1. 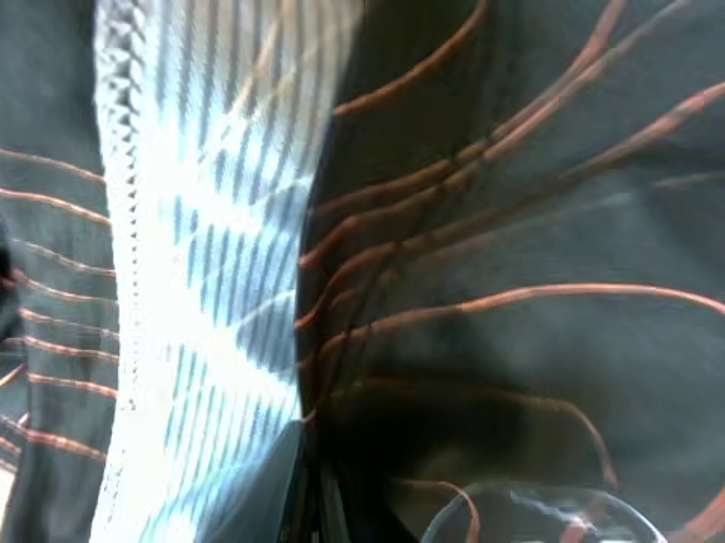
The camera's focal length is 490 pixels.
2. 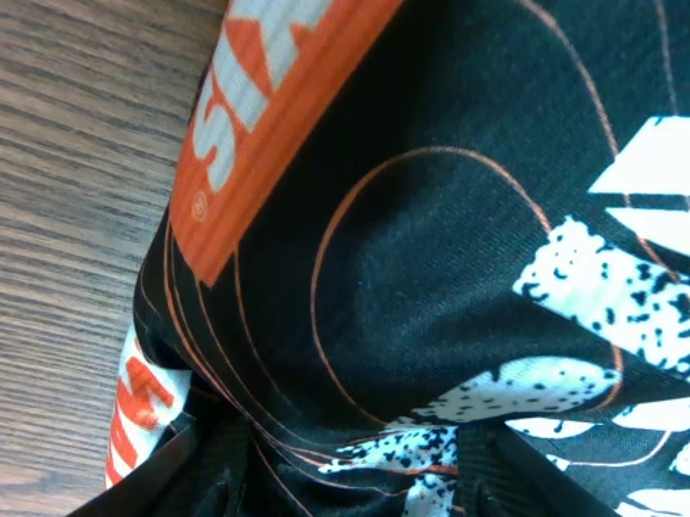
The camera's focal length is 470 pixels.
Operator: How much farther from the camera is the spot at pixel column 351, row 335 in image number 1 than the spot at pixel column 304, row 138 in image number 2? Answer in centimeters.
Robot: 3.2
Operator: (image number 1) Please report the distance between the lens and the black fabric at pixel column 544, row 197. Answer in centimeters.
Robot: 7.8
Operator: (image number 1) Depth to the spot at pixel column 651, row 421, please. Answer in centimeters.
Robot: 8.8
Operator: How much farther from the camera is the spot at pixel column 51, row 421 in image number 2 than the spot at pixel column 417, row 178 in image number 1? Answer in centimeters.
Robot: 4.4
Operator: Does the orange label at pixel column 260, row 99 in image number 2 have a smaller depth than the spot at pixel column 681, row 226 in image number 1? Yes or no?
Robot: Yes
